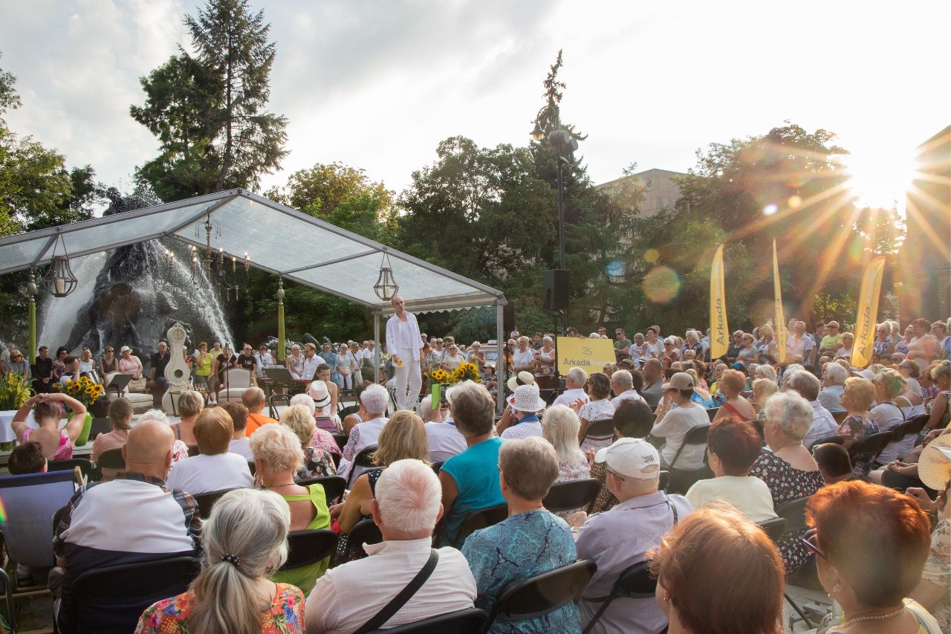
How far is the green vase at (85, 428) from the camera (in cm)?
743.8
